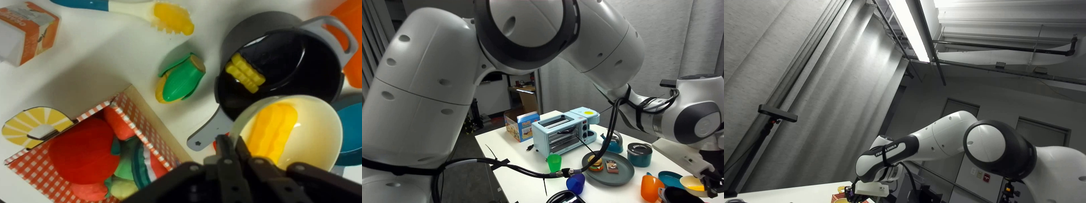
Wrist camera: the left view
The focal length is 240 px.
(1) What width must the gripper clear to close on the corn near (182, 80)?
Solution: 1.6 in
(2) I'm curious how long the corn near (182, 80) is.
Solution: 3.0 in
